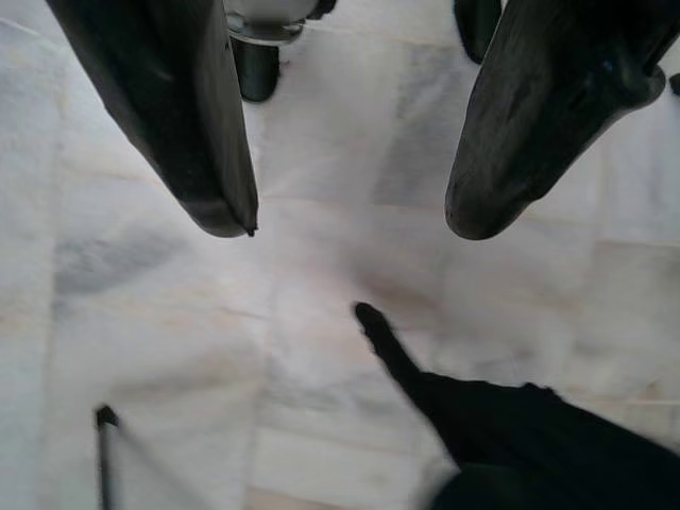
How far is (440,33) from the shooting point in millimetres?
604

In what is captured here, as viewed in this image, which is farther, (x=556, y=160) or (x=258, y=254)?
(x=258, y=254)

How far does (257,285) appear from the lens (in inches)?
25.20

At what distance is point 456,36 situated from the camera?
1.996ft

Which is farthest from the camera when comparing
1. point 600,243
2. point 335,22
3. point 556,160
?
point 600,243

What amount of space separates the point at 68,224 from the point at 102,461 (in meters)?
0.326

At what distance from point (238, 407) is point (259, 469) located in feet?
0.373

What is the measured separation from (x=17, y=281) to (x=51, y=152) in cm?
18.9

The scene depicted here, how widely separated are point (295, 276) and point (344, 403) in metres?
0.224

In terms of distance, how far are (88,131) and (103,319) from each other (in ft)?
0.869

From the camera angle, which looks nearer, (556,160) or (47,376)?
(556,160)

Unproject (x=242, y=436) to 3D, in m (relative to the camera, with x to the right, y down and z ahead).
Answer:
(-0.157, 0.282, 0.672)

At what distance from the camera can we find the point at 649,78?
64 mm

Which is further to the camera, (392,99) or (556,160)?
(392,99)

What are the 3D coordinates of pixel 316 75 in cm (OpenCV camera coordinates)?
(-3.6, -25.6, 59.4)

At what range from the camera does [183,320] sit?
2.077ft

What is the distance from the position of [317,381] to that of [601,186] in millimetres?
558

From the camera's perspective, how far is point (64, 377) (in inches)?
24.48

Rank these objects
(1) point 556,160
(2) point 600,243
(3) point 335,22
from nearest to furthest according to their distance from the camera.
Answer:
(1) point 556,160
(3) point 335,22
(2) point 600,243

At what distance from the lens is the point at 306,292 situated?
25.65 inches

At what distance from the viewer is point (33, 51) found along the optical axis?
0.544m

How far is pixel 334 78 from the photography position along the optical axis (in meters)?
0.597

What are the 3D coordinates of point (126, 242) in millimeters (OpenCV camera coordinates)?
(-307, -23, 604)
